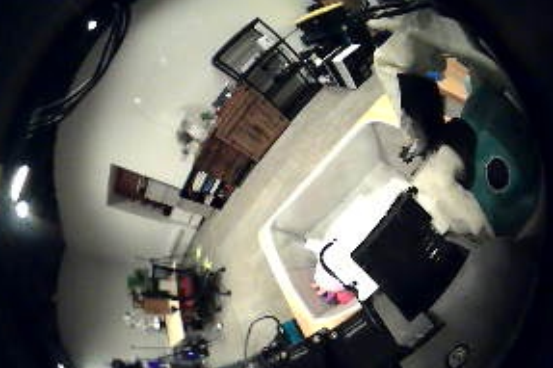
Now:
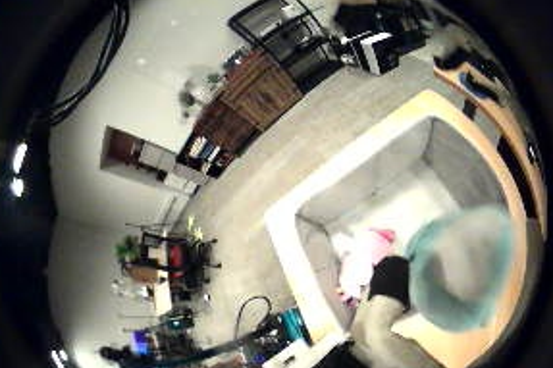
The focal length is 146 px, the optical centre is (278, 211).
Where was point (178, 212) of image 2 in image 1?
[186, 245]
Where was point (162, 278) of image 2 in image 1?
[174, 308]
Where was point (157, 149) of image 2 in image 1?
[161, 185]
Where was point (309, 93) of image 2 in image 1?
[294, 119]
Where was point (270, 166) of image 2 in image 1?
[268, 192]
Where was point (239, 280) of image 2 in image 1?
[249, 305]
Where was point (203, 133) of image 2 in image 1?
[203, 168]
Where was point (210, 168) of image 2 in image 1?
[213, 200]
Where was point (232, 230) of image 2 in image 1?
[238, 257]
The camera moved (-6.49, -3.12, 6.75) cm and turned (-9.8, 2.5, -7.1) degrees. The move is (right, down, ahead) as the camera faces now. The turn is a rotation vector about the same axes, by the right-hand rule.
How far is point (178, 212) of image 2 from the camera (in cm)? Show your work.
Same point in image 1: (186, 245)
Lens distortion: too large to triangulate
Estimated depth ≈ 323.0 cm
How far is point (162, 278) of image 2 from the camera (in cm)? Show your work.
Same point in image 1: (174, 308)
Lens distortion: too large to triangulate
Estimated depth ≈ 141.9 cm
